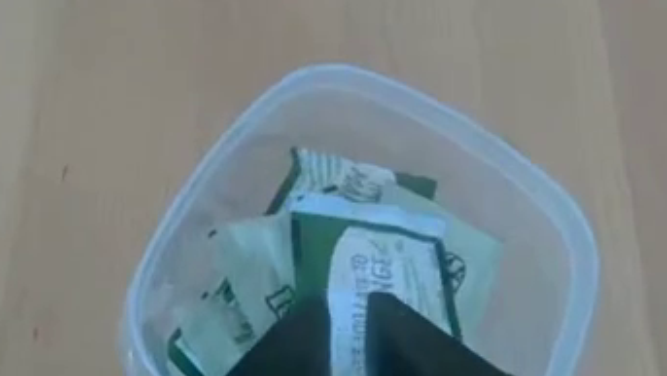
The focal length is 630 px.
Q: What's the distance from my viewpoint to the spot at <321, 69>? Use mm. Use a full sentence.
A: The estimated depth of the spot at <321, 69> from the camera is 205 millimetres.
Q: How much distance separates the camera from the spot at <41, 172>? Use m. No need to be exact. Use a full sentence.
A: From the lens, the spot at <41, 172> is about 0.17 metres away.
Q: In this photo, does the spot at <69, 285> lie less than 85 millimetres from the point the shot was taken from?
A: Nope
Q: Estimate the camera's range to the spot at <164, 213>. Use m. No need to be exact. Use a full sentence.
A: The spot at <164, 213> sits 0.18 metres from the camera.
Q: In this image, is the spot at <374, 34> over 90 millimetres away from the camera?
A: Yep
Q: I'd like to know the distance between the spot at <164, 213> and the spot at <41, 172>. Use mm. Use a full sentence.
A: The segment joining the spot at <164, 213> and the spot at <41, 172> has a length of 37 millimetres.
